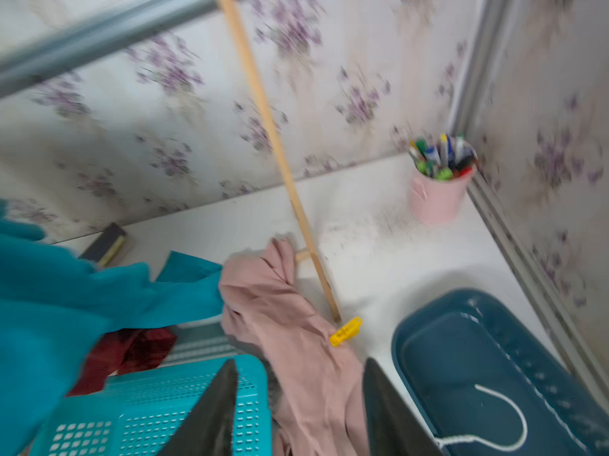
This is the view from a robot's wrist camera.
- Compare the depth of the point at (341,50) and the dusty pink cloth t-shirt located at (287,316); which is closer to the camera?
- The dusty pink cloth t-shirt located at (287,316)
- Estimate depth: the point at (414,292). Report lengths in m.
- About 0.437 m
- Quick one: depth of the point at (313,74), in m?
- About 0.498 m
- How much distance lies between the point at (414,292) and the dusty pink cloth t-shirt located at (287,316), point to point, in m?
- About 0.217 m
- From the viewpoint of this shot, is the point at (427,51) under 1.2 m away?
- Yes
- Depth of the point at (362,204) from the viewer, in m?
- About 0.549 m
- The point at (341,50) from the point at (427,51), distance, in m?
- About 0.163 m
- How far apart, point to point, are the point at (313,74) and the point at (362,204), in m?
- About 0.260 m
